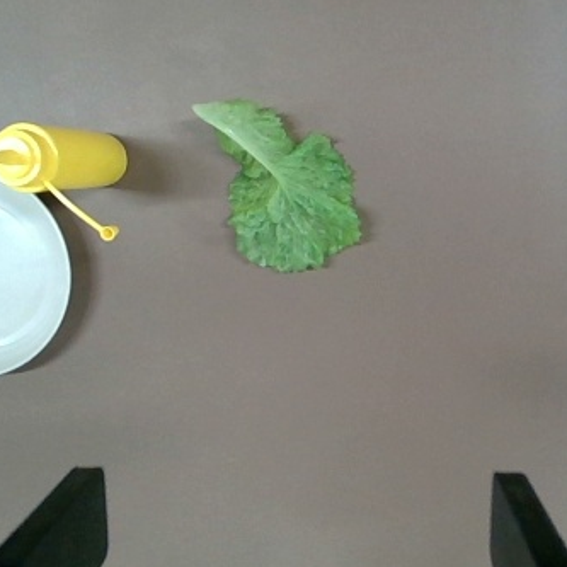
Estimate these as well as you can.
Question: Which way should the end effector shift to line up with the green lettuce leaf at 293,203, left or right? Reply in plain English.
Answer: In the photo, the green lettuce leaf at 293,203 is found to the left of the gripper.

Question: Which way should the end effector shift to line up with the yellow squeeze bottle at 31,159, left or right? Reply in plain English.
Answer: In the photo, the yellow squeeze bottle at 31,159 is found to the left of the gripper.

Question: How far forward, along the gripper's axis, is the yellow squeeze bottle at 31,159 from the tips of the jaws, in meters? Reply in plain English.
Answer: Along where the gripper points, the separation between its tips and the yellow squeeze bottle at 31,159 is 0.290 meters.

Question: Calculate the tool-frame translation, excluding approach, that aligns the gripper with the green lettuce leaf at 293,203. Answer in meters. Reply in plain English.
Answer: In the end effector's frame, pointing the fingers straight at the green lettuce leaf at 293,203 calls for a shift of 0.032 meters left and 0.051 meters up.

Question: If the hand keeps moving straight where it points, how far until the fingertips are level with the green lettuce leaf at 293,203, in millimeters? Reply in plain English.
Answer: Along where the gripper points, the separation between its tips and the green lettuce leaf at 293,203 is 413 millimeters.

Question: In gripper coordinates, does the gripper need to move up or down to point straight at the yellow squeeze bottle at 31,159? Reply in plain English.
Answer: To aim directly at the yellow squeeze bottle at 31,159, the end effector must shift, in its own frame, up.

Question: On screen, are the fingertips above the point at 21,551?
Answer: Yes.

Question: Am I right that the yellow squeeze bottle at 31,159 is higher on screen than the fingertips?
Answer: Yes.

